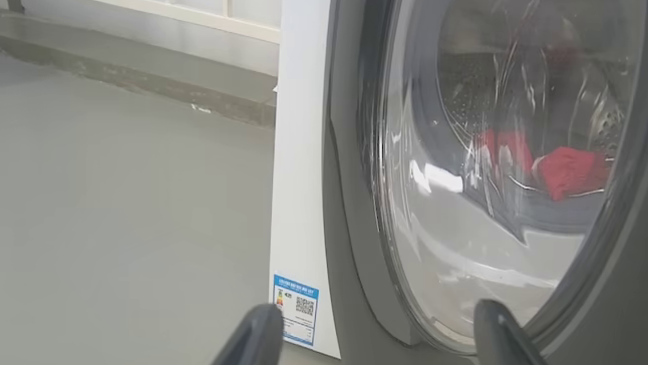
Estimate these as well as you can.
point 250,268 further from lens than point 249,210 nope
Could you estimate how far point 52,78 is from the camera in metres? The distance from the camera to point 52,78 is 1.47 metres.
Guess how far point 34,0 is from the lens. Use metres. Looking through the camera, point 34,0 is about 1.50 metres away.
Is point 163,132 less than 1.6 metres from the camera? yep
Please tell me the depth of point 215,28 as seen from the camera. Use metres. The camera depth at point 215,28 is 1.26 metres.
How far back from the lens is point 3,119 in metres? From the lens, point 3,119 is about 1.24 metres away.
